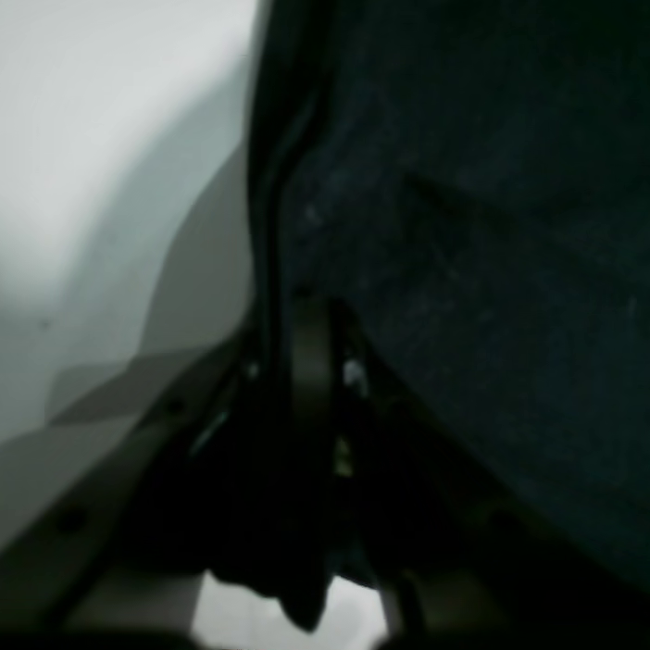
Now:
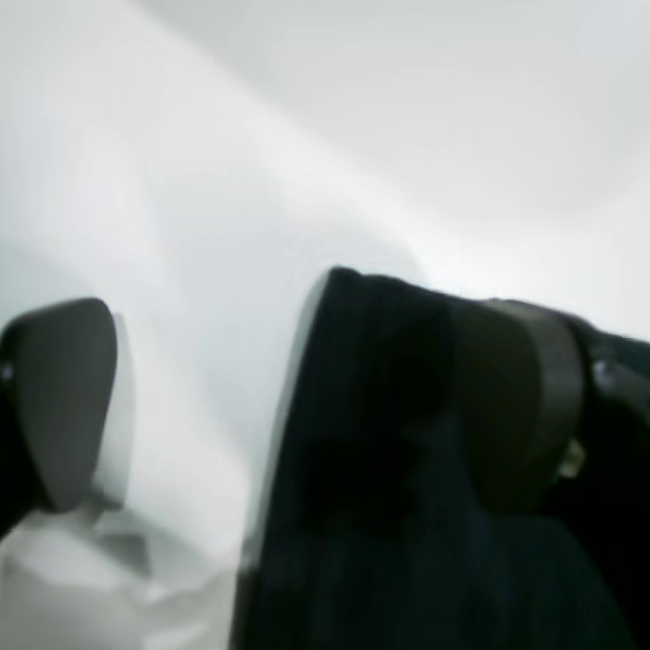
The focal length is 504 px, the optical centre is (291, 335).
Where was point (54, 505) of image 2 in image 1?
on the gripper
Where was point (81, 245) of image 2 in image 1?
out of view
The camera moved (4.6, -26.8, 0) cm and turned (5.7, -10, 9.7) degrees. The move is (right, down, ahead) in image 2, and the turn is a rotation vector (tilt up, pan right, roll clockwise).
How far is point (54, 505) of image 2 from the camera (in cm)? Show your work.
Same point in image 1: it moves with the camera, so can't triangulate
Depth by eye ≈ 8.2 cm
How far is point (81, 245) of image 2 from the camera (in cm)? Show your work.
Same point in image 1: out of view, so can't triangulate
Depth by eye ≈ 12.5 cm
